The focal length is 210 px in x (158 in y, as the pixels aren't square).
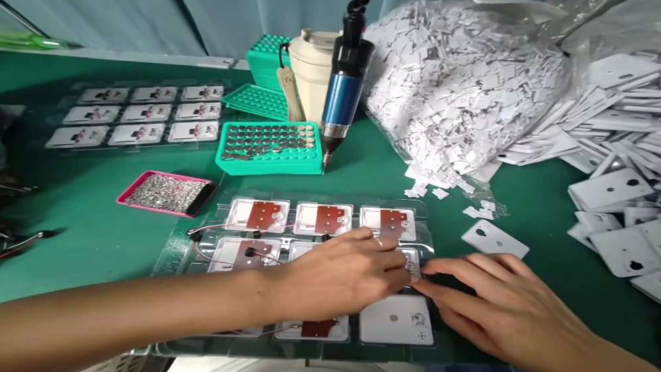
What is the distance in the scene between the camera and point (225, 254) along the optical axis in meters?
0.230

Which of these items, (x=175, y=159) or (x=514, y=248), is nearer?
(x=514, y=248)

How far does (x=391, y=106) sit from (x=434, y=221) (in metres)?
0.225

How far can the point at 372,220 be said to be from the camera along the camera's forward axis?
0.878ft

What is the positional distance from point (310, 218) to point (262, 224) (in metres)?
0.058

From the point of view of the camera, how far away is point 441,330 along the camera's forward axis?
0.639 ft

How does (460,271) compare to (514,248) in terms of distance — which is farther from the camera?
(514,248)

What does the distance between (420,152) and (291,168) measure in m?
0.187

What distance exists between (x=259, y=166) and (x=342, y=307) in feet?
0.731

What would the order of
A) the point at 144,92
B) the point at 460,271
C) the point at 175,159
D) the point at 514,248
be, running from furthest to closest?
the point at 144,92 → the point at 175,159 → the point at 514,248 → the point at 460,271

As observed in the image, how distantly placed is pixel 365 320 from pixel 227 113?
43.7cm

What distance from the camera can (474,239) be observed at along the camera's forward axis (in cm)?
26.5

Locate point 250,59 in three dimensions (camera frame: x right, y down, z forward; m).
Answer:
(-0.134, -0.283, 0.370)

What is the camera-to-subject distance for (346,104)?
19.8cm

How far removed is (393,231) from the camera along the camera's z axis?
0.258 m

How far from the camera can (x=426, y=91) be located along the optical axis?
11.24 inches

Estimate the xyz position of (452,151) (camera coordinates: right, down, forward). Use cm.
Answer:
(17.7, -6.6, 30.9)

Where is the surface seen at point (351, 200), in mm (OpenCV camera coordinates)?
(29, 27, 283)

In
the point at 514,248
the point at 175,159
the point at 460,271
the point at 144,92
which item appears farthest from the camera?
the point at 144,92

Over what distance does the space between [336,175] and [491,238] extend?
0.759 feet

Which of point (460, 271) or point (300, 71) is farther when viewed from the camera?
point (300, 71)

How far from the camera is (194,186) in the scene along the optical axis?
0.282 m

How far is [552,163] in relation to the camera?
1.196 ft
